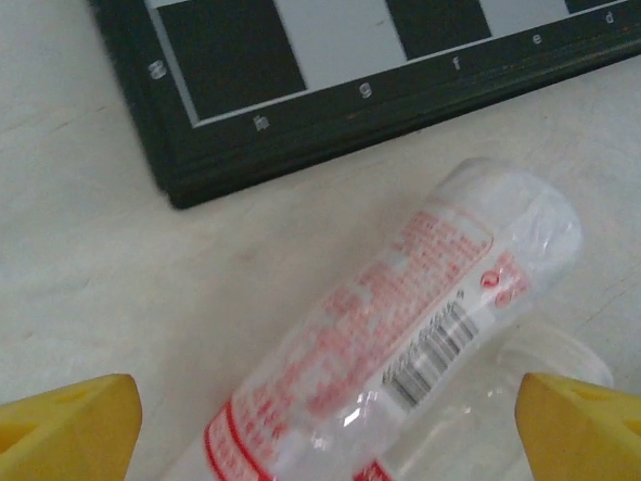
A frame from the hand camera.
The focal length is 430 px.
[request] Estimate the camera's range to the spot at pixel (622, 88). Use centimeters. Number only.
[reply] 23.0
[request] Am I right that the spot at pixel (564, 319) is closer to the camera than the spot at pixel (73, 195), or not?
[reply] no
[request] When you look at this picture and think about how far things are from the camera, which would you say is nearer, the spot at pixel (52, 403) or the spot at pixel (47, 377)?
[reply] spot at pixel (52, 403)
